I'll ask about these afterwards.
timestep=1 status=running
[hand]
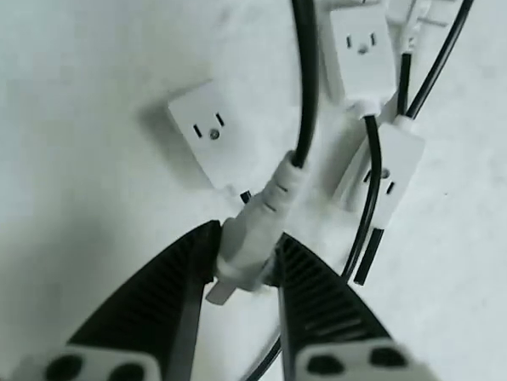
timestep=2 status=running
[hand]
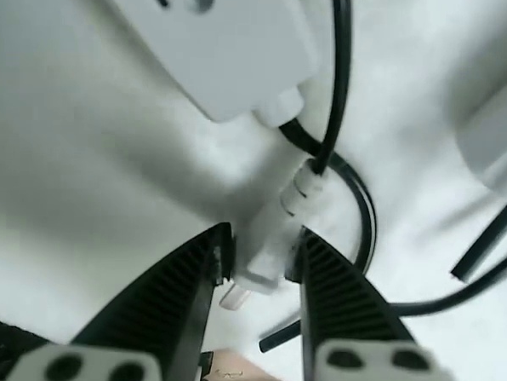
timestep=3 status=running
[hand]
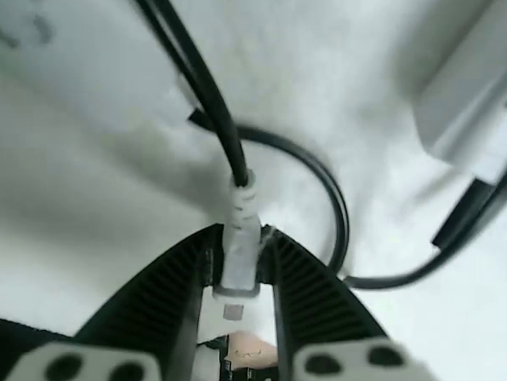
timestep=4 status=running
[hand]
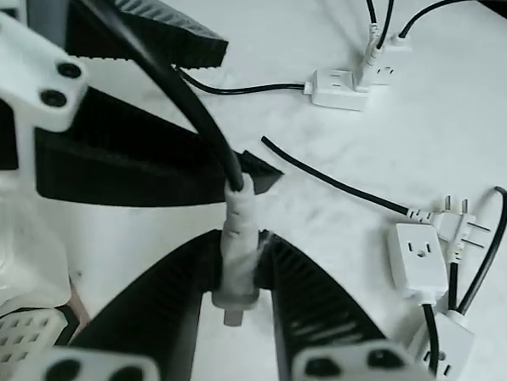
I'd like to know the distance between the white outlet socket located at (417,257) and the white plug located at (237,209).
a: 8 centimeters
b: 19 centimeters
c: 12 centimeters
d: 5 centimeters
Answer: b
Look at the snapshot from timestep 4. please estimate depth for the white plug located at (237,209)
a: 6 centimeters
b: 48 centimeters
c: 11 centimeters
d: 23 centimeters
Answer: c
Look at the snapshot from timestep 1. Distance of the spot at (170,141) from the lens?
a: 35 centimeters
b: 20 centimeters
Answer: b
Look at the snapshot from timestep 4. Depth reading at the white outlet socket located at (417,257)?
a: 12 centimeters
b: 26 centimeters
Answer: b
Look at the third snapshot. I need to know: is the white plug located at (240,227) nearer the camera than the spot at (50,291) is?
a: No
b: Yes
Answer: b
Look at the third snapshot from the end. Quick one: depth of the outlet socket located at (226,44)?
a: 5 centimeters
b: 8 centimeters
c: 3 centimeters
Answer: b
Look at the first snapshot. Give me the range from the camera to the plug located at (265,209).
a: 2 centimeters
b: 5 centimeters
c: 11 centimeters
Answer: c
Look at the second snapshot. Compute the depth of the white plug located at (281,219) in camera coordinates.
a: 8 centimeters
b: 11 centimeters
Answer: b
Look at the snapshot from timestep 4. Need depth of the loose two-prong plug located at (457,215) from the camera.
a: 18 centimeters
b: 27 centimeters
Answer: b
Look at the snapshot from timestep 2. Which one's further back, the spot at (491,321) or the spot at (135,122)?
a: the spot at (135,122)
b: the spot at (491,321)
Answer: b
